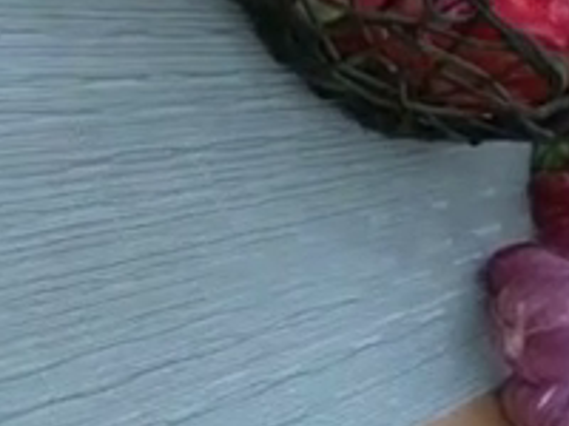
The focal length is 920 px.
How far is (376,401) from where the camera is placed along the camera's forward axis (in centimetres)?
39.0

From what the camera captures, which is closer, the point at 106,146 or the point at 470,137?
the point at 106,146

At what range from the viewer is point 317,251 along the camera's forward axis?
0.398m

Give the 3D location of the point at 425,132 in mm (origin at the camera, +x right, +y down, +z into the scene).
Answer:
(62, -36, 439)

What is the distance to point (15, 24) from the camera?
0.325m

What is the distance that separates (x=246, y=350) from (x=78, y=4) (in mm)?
145

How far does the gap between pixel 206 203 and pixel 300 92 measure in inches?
3.72

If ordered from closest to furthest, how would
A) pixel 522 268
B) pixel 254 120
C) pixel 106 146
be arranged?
pixel 106 146
pixel 254 120
pixel 522 268

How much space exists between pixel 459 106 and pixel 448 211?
0.291 feet

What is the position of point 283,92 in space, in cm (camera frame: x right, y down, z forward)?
(-0.2, -5.3, 42.2)

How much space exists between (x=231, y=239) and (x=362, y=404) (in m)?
0.089

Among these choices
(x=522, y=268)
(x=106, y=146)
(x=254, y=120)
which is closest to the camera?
(x=106, y=146)

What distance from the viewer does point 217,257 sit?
1.158 feet

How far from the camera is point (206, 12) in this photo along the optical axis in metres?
0.405

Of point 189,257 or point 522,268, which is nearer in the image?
point 189,257

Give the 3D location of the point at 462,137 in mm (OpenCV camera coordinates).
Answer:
(78, -33, 435)

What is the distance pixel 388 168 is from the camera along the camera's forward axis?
0.461 metres

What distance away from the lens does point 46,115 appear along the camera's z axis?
320 mm

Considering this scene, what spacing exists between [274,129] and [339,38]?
4.9cm

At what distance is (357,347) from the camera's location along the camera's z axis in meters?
0.394

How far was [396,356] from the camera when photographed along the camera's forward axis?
16.20 inches

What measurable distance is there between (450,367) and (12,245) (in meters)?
0.230
